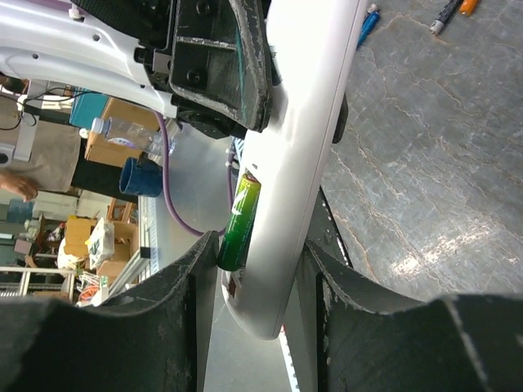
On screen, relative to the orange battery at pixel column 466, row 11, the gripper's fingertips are lower.
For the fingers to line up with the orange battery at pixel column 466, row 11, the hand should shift 18.6 cm to the right.
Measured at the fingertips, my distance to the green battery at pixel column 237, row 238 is 2.1 cm.
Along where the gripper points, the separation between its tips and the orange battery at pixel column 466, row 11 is 21.8 cm.
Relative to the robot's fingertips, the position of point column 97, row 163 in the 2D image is higher.
